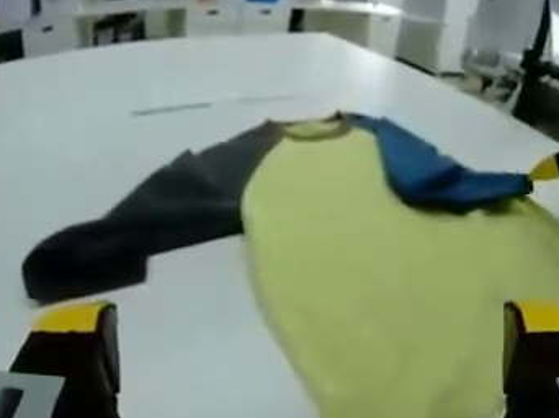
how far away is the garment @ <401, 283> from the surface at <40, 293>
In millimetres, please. Estimated: 284 mm.
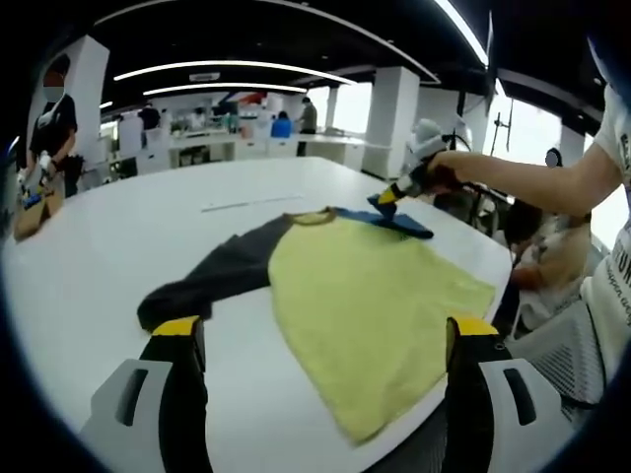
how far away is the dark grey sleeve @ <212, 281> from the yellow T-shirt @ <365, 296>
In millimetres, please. Estimated: 218 mm.
